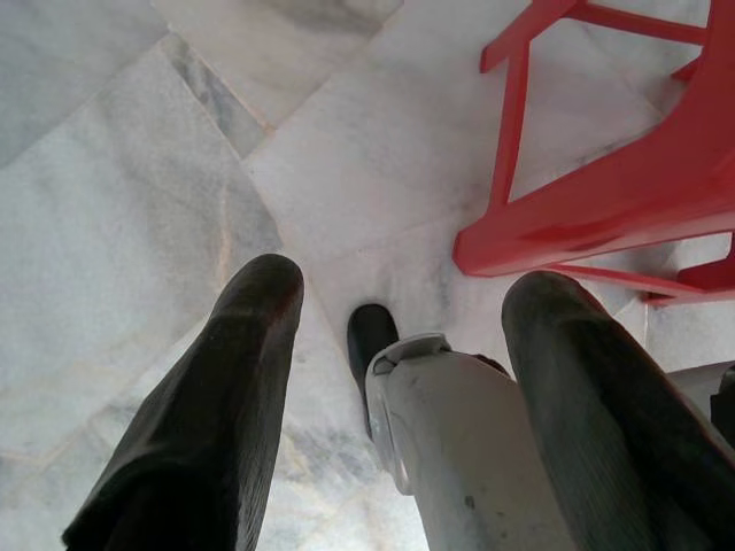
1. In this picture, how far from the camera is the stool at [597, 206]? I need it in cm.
36.5 centimeters.
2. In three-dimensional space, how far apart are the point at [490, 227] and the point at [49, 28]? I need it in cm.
65.6 centimeters.
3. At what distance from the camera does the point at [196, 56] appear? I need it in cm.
65.2 centimeters.
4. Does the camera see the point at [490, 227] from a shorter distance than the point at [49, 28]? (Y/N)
Y.
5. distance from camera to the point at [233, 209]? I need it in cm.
64.9 centimeters.
